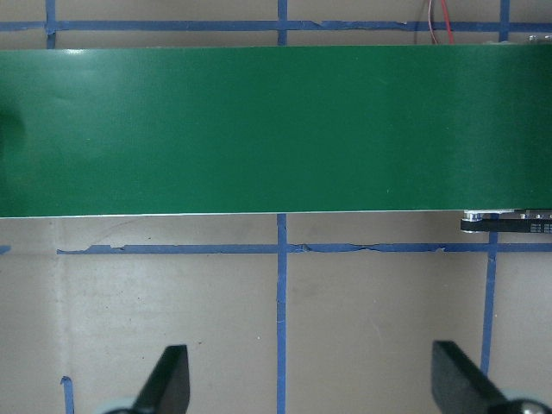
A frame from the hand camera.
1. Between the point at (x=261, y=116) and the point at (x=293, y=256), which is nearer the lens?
the point at (x=261, y=116)
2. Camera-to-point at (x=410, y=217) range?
0.448 m
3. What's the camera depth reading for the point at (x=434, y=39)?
0.421 m
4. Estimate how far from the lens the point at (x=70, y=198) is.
0.366 m
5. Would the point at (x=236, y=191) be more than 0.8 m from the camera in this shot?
no
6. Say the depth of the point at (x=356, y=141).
0.366 m
